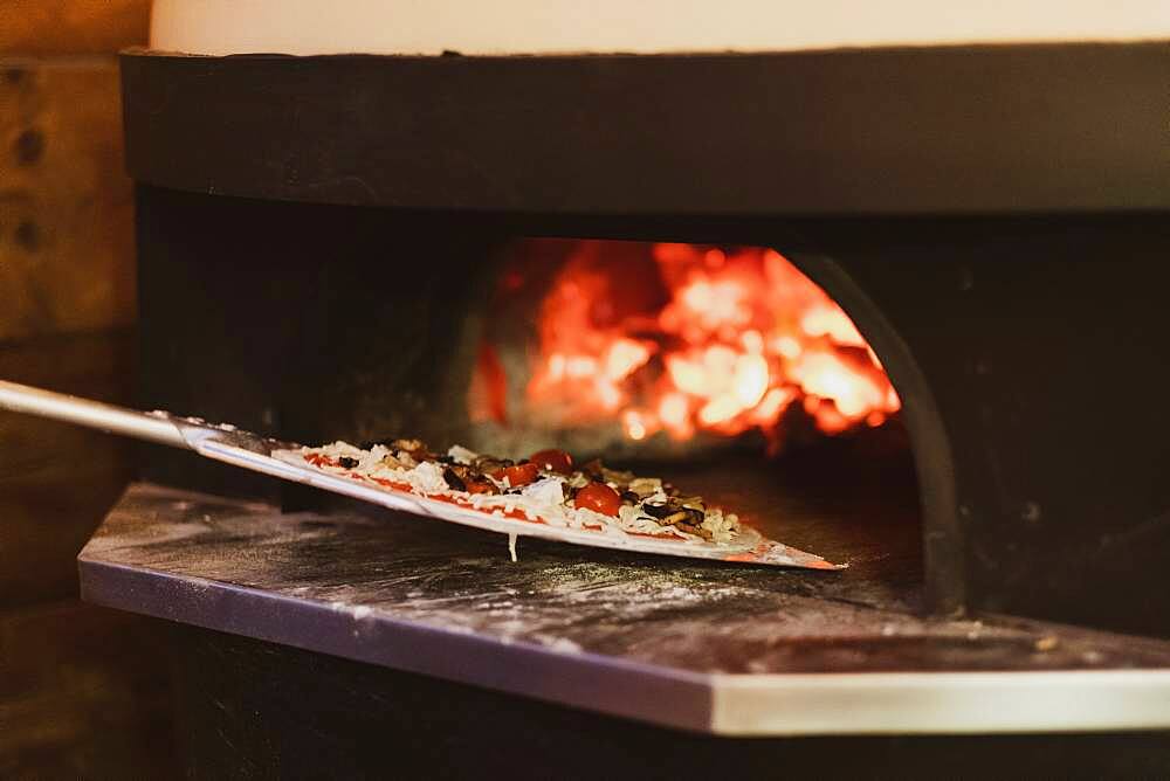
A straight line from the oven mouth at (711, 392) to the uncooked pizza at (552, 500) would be 0.34 metres long.
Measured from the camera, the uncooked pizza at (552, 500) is 1.31 metres away.
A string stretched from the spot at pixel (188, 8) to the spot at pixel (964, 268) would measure 0.49 metres.
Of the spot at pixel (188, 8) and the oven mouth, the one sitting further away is the oven mouth.
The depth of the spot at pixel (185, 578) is 1.28 metres.
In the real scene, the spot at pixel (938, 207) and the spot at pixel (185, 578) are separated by 0.48 metres, point to point.
